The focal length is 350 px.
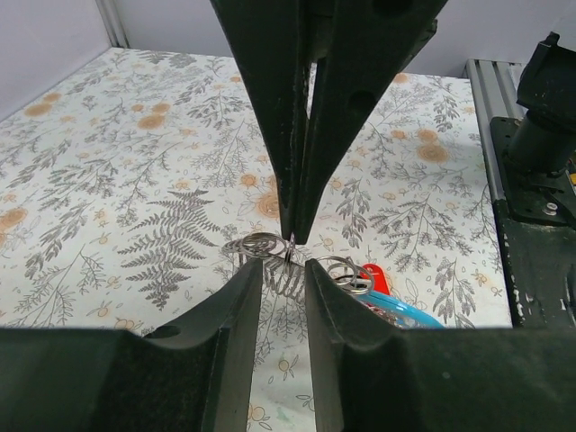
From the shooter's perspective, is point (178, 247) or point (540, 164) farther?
point (540, 164)

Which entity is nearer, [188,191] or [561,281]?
[561,281]

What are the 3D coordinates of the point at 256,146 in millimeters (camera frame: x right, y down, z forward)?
(-45, -101, 475)

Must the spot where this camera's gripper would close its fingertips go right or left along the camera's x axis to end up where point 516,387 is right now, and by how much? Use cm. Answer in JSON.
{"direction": "right", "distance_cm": 2.4}

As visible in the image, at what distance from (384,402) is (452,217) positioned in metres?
0.377

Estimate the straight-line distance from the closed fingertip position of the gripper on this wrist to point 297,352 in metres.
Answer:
0.159

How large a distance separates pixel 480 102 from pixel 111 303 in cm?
57.3

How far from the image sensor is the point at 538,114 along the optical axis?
0.374m

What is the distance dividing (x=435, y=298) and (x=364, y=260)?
0.072m

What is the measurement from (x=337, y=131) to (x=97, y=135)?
0.502 m

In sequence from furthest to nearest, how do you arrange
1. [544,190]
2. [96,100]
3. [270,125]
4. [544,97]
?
[96,100] → [544,190] → [544,97] → [270,125]

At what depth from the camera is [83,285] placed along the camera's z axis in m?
0.329

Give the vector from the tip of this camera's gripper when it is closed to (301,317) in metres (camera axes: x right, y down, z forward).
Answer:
(0.013, 0.065, 0.153)

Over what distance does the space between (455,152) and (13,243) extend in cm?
52.9

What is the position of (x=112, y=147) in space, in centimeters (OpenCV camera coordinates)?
(-24.7, -10.2, 48.3)

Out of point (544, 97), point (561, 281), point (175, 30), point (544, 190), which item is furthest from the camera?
point (175, 30)

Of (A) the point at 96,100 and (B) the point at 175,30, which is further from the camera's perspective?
(B) the point at 175,30

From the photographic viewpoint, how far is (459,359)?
0.106 feet

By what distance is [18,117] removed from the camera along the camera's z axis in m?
0.544

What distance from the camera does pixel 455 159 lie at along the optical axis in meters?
0.446

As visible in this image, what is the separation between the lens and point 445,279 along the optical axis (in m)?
0.324

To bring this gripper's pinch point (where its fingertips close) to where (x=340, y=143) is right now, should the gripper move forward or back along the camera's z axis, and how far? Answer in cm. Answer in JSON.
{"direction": "back", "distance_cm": 3.8}

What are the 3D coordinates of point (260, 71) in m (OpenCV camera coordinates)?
(-0.008, -0.040, 0.094)

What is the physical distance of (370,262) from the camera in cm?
34.0

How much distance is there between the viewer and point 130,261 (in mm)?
347

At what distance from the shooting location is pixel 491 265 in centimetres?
33.3
